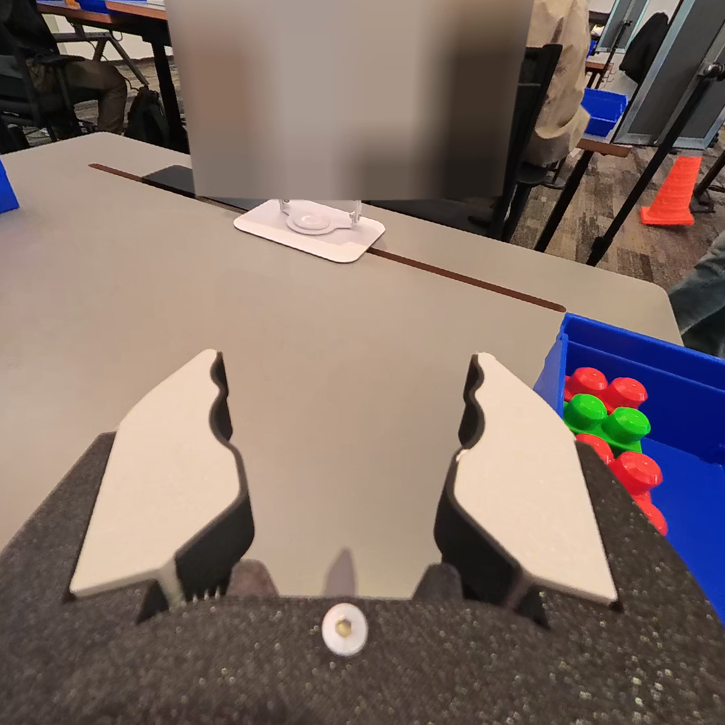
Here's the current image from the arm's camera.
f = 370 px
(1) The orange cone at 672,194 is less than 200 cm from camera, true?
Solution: Nope.
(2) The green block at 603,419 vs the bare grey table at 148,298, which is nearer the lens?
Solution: green block
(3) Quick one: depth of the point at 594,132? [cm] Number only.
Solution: 144.5
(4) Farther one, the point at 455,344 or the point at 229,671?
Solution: point at 455,344
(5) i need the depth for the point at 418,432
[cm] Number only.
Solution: 35.8
